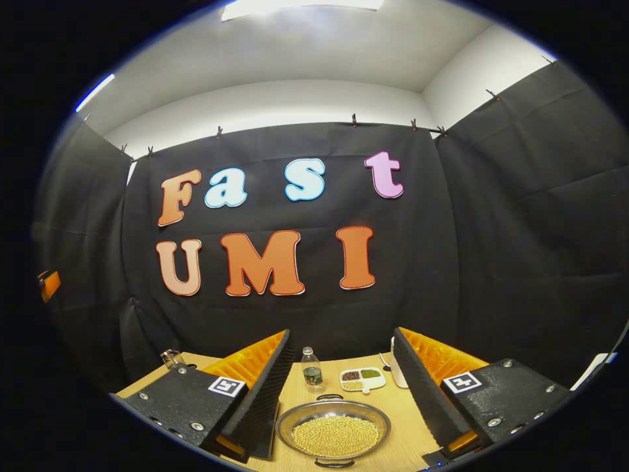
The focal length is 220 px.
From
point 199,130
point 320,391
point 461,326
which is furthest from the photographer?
point 199,130

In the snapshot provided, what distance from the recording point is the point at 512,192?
20.62 inches

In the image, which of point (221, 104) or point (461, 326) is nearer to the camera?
point (461, 326)

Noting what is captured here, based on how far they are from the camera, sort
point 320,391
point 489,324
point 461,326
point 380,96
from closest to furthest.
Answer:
point 320,391, point 489,324, point 461,326, point 380,96

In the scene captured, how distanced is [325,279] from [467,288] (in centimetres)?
66.4

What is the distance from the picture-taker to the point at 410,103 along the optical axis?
1882 millimetres

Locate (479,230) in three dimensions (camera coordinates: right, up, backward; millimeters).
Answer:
(715, 34, -712)

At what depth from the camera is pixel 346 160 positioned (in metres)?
0.971

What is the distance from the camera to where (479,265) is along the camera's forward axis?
697 mm

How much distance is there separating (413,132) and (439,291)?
3.416 feet

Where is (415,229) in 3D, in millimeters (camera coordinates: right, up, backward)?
(479, 36, -923)

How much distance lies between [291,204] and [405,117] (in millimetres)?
1991

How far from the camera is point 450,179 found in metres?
0.902

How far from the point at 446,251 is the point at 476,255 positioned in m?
0.165

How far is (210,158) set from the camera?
38.55 inches

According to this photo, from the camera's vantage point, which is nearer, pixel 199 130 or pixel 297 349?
pixel 297 349

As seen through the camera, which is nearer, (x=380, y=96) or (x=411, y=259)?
(x=411, y=259)

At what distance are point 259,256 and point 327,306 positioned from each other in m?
0.378

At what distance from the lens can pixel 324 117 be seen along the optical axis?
1.824 m

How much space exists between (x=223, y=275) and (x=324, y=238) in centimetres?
48.9

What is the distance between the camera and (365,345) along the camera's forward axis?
2.723ft

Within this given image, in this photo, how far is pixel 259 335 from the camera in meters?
0.819

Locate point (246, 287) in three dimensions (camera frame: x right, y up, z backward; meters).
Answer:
(-0.295, -0.246, -0.846)
